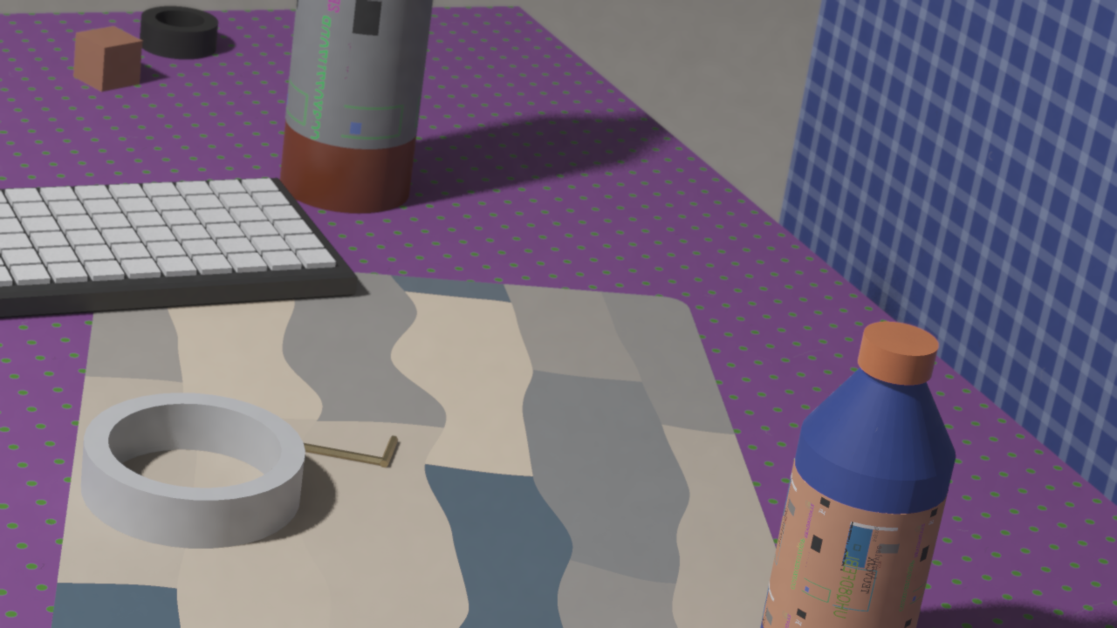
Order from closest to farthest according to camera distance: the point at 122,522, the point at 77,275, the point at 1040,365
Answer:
1. the point at 122,522
2. the point at 77,275
3. the point at 1040,365

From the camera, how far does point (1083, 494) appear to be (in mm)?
1209

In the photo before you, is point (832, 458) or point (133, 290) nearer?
point (832, 458)

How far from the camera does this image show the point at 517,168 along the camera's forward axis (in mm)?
1493

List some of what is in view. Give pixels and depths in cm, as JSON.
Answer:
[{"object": "block", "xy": [107, 58], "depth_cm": 150.5}]

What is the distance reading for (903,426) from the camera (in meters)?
0.967

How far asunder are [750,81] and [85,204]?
2428 millimetres

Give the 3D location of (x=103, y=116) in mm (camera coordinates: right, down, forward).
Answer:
(-274, -119, 1477)

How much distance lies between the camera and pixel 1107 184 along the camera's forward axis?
63.29 inches

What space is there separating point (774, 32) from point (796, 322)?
2.597 metres

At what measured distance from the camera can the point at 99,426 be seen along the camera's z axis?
1085mm

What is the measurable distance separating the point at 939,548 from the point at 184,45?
2.192ft

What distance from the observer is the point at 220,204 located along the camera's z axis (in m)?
1.340

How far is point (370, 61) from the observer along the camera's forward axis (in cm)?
135.8

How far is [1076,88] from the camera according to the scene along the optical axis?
1.630 meters

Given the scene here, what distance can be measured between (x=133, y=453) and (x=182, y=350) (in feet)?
0.371

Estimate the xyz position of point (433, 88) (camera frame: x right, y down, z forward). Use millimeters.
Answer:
(-82, -147, 1599)

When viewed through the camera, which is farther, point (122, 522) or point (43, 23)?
point (43, 23)
